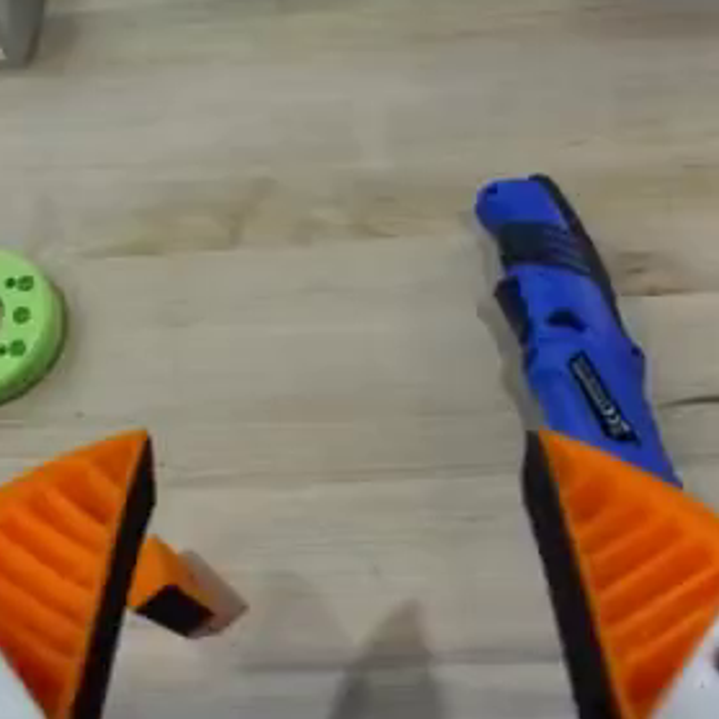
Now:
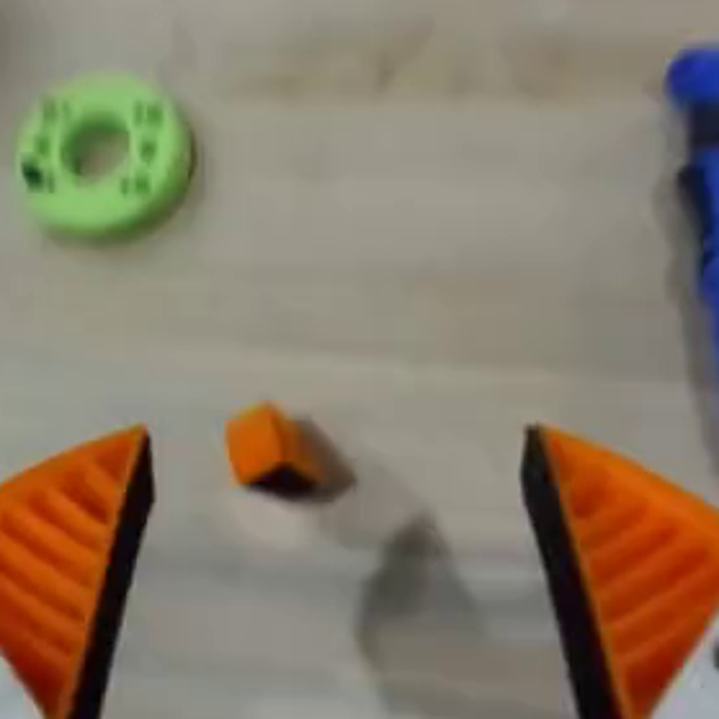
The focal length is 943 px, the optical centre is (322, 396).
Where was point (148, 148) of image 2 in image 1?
[22, 314]
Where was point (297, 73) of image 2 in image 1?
[154, 237]
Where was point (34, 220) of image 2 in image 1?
out of view
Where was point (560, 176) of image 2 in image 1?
[398, 303]
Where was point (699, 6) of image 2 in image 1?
[495, 151]
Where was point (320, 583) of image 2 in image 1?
[221, 707]
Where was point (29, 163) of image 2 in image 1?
out of view
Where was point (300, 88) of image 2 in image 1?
[157, 250]
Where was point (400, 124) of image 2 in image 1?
[252, 273]
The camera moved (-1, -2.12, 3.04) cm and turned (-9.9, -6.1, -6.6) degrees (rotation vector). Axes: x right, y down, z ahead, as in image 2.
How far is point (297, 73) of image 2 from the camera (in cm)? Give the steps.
In image 1: (154, 237)
Lens distortion: small
With the camera's turn undone = (154, 237) rotated by (9.9, 6.1, 6.6) degrees = (280, 53)
Shift in y = 53 - 73 = -20 px
Pixels from centre = 53 - 396 = -343 px
Depth = (focal length * move down - pixels from centre * move ahead) / shift = (943 * (-2.12) - (-343) * 3.04) / (-20) = (-1999.16 - (-1042.72)) / (-20) = -956.44 / (-20) = 47.8 cm
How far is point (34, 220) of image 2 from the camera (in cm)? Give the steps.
In image 1: out of view, so can't triangulate
Depth ≈ 49.2 cm
